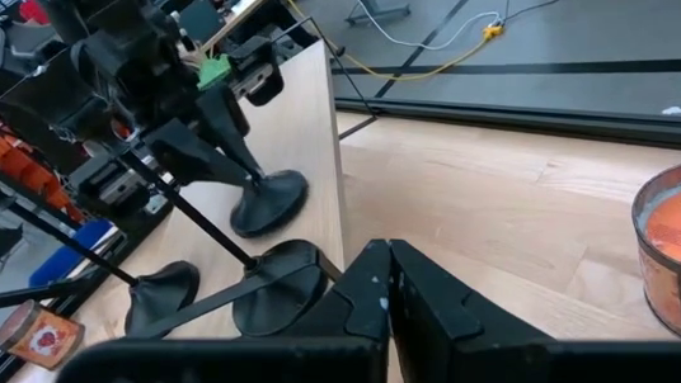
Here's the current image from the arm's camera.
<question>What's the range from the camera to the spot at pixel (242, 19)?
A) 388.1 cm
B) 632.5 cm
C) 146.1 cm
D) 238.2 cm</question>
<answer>D) 238.2 cm</answer>
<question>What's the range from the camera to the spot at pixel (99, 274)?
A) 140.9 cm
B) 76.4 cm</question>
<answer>B) 76.4 cm</answer>
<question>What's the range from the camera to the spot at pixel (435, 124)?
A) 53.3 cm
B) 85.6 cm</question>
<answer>A) 53.3 cm</answer>
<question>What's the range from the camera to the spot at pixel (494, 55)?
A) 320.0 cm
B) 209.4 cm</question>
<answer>B) 209.4 cm</answer>
